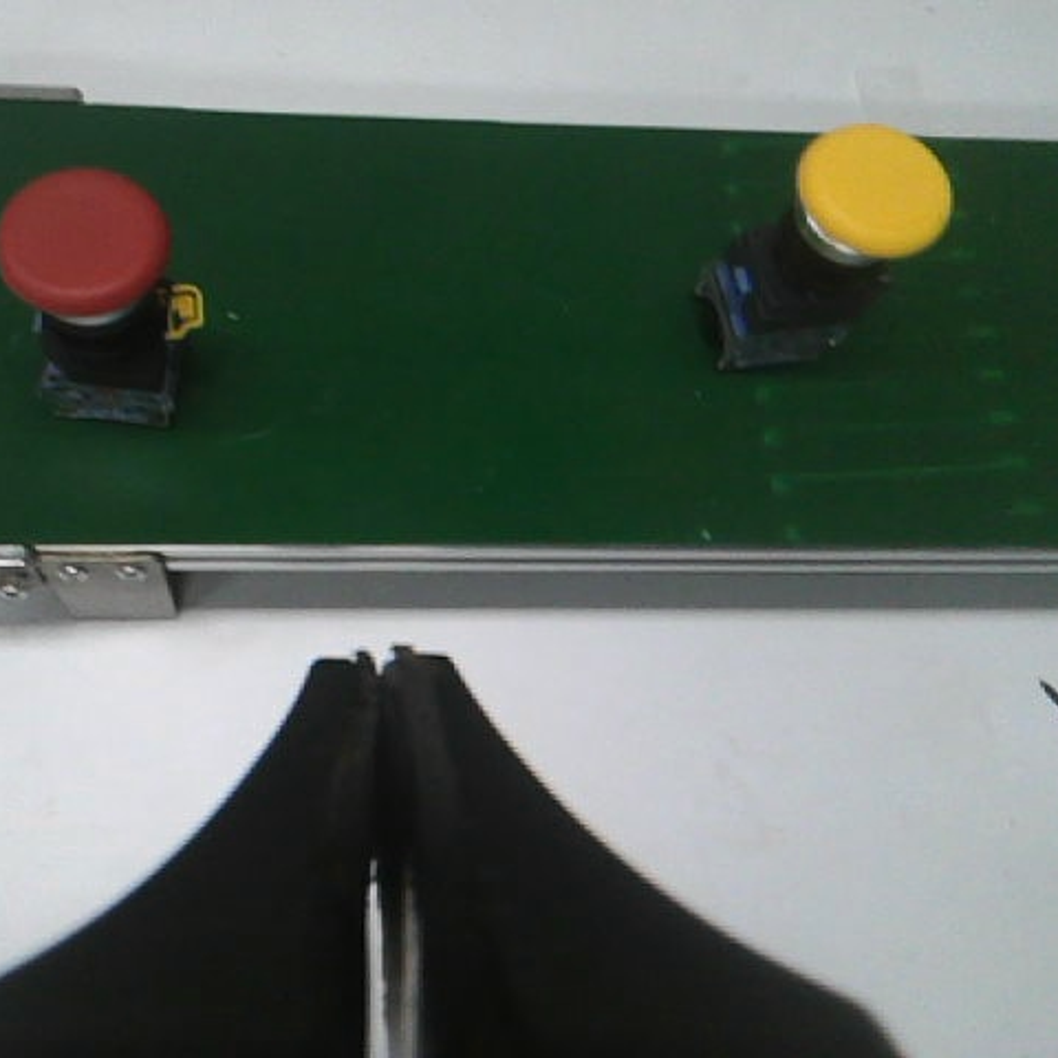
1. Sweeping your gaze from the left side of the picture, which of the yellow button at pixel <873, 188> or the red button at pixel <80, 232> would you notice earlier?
the red button
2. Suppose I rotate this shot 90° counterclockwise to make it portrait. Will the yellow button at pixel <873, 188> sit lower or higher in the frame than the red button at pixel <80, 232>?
higher
